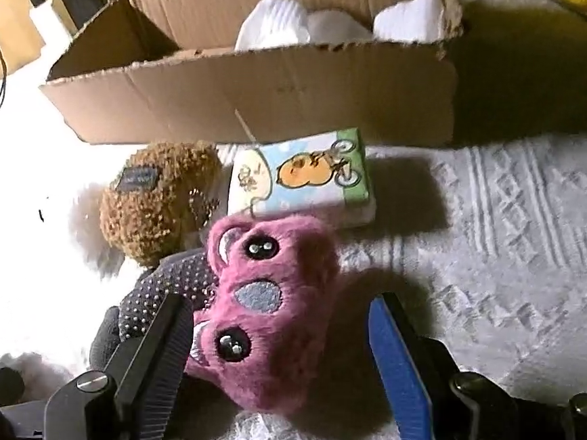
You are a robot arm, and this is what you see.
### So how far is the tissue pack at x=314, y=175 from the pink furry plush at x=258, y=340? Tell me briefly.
0.079 m or so.

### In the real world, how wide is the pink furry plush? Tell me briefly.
0.042 m, roughly.

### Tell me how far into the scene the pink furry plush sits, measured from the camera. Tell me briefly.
Approximately 0.131 m.

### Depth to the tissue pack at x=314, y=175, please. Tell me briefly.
0.182 m or so.

